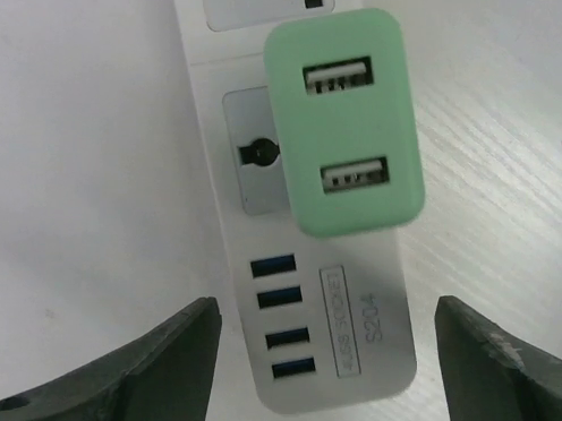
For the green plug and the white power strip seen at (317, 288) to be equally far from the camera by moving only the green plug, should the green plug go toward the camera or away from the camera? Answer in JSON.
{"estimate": "away from the camera"}
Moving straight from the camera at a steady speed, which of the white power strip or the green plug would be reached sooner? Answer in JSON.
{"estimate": "the green plug"}
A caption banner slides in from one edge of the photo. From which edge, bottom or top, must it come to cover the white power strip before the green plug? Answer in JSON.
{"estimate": "bottom"}
